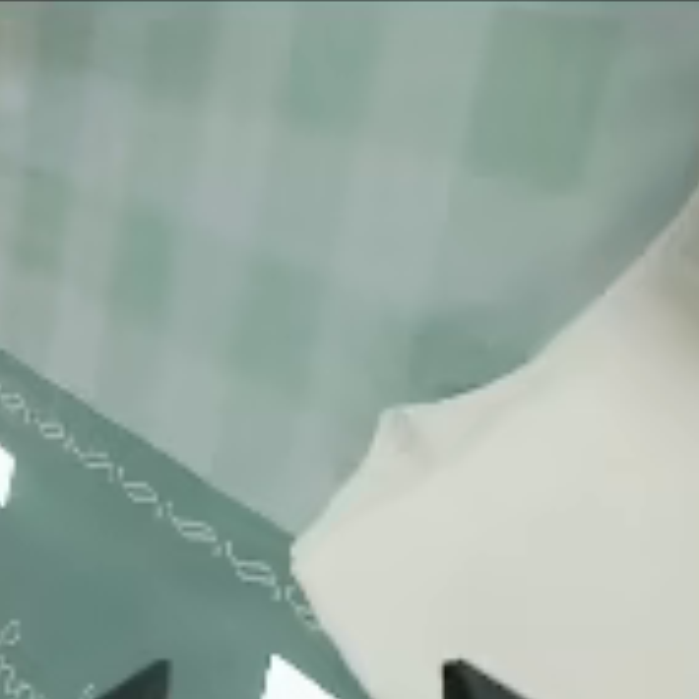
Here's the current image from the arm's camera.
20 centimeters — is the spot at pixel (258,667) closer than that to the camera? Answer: no
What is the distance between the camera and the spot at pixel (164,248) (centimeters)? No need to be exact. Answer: Looks like 42 centimeters.
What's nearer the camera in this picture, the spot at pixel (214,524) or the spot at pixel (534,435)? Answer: Looks like the spot at pixel (534,435).
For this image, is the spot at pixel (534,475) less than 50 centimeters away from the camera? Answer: yes
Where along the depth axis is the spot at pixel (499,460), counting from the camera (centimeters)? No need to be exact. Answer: I'd estimate 30 centimeters.
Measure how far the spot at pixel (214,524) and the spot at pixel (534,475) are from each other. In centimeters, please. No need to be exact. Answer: Just about 14 centimeters.
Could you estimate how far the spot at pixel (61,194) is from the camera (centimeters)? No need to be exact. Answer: Around 48 centimeters.
